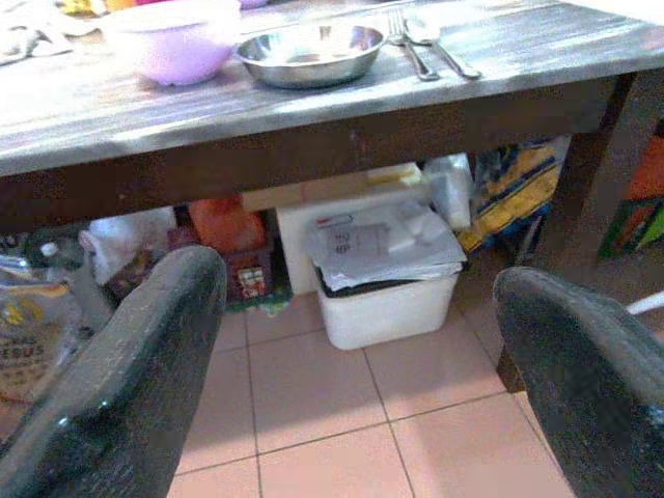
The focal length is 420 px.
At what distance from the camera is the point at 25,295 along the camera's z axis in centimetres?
83.3

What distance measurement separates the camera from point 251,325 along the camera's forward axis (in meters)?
1.127

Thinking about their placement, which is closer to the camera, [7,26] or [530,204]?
[7,26]

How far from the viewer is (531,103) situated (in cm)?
44.9

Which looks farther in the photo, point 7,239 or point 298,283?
point 298,283

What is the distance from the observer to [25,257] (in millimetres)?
832

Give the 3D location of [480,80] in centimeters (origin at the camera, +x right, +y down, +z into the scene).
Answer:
(14.0, -16.3, 40.0)

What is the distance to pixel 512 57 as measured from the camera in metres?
0.440

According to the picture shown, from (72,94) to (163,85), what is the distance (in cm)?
10.9

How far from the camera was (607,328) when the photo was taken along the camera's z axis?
69mm

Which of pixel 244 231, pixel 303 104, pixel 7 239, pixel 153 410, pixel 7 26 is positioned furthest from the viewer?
pixel 244 231

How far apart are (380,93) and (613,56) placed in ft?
0.805

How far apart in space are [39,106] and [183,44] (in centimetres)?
18.4

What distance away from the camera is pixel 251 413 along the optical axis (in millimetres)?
935

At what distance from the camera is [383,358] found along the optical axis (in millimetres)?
1017

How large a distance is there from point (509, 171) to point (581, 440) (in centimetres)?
95.4

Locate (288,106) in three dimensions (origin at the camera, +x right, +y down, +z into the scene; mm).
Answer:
(-43, -133, 388)

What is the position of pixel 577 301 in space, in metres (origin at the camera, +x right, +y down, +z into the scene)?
(0.045, 0.010, 0.077)

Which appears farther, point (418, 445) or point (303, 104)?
point (418, 445)

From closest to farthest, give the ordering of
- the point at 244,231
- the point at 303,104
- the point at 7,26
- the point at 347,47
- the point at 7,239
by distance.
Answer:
the point at 303,104
the point at 347,47
the point at 7,26
the point at 7,239
the point at 244,231

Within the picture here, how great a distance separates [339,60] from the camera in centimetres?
37.7

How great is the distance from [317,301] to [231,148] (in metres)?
0.796

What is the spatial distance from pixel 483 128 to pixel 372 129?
0.416ft
